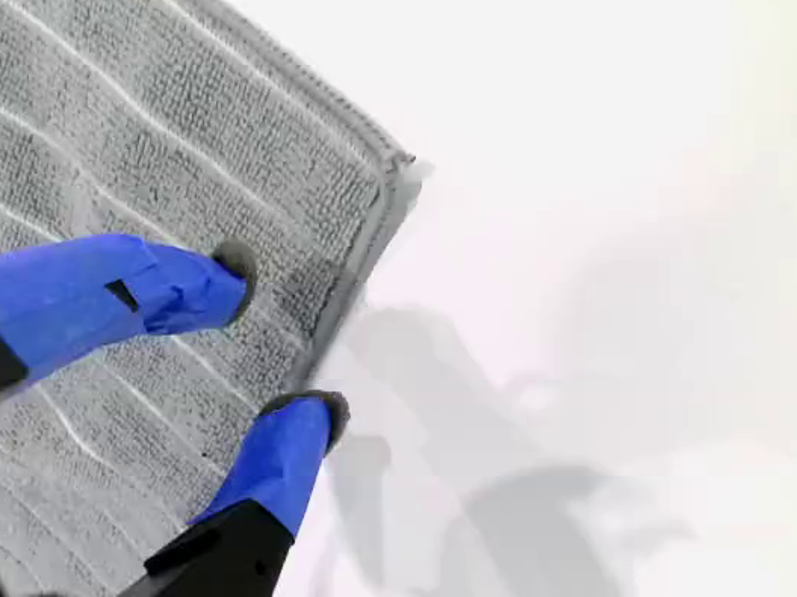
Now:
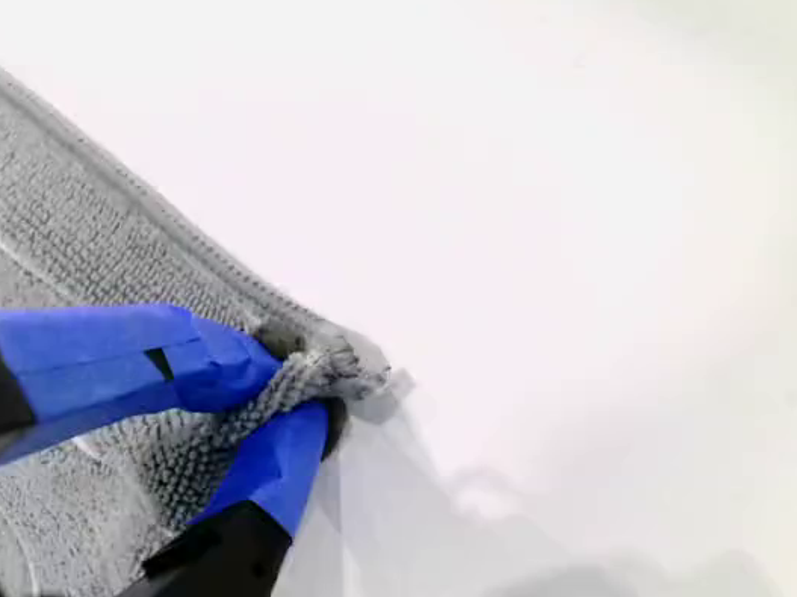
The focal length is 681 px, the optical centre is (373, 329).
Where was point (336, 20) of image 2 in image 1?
out of view
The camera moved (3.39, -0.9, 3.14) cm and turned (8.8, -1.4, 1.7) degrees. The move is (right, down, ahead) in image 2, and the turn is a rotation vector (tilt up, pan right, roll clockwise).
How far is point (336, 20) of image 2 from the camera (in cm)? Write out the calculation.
Same point in image 1: out of view, so can't triangulate
Estimated depth ≈ 16.7 cm
